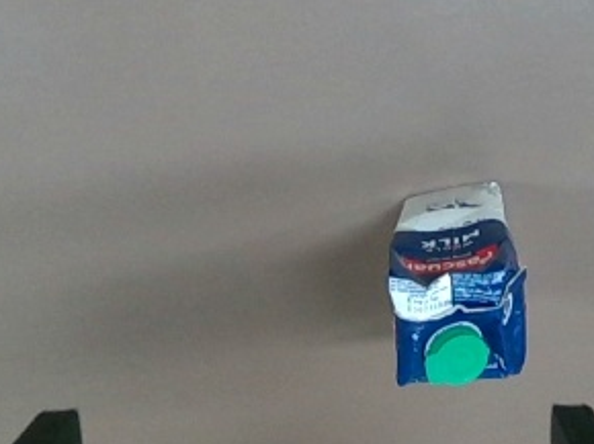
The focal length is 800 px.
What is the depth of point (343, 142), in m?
0.602
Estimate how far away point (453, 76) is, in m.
0.589
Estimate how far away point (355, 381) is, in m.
0.629
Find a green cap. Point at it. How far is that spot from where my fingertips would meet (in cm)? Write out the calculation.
Where the fingertips would meet: at (317, 420), depth ~ 16.4 cm
Green cap: at (457, 354), depth ~ 40.9 cm
Forward = object depth - fingertip depth = 40.9 - 16.4 = 24.5 cm
Right of the fingertips ~ 5.6 cm
Down from the fingertips ~ 5.5 cm
Straight-line distance = sqrt(forward**2 + right**2 + down**2) = sqrt(24.5**2 + 5.6**2 + 5.5**2) = 25.7 cm
